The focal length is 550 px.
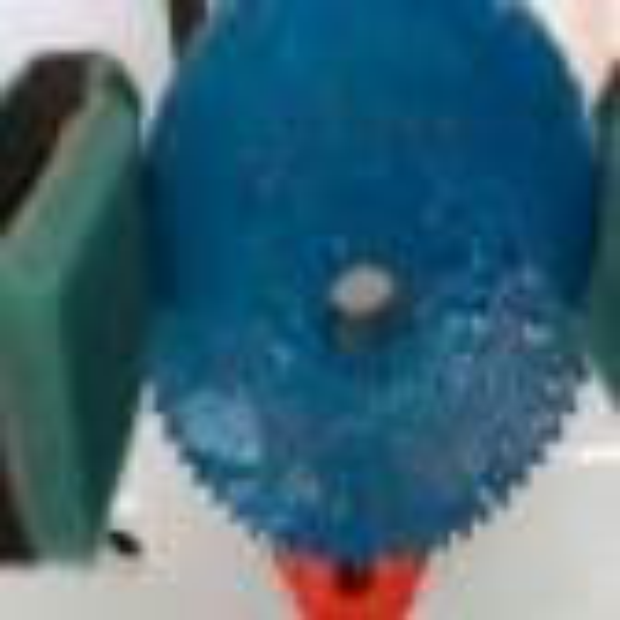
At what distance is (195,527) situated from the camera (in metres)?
0.390

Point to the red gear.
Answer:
(350, 586)

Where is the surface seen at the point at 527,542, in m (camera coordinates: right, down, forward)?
(0.167, 0.179, 0.391)

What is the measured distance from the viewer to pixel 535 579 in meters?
0.396

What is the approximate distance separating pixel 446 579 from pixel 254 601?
150mm

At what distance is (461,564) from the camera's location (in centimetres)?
39.5

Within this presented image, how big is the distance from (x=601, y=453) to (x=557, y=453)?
36 millimetres

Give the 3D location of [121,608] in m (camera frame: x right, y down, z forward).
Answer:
(-0.155, 0.241, 0.402)

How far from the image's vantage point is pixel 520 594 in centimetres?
39.6

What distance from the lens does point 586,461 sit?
37.4 centimetres

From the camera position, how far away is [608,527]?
0.387 meters

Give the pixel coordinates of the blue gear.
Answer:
(298, 188)

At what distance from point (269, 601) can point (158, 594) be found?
0.089 m

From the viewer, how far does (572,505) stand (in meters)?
0.383

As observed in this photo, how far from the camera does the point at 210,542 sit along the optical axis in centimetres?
39.2

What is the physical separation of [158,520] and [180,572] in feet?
0.157
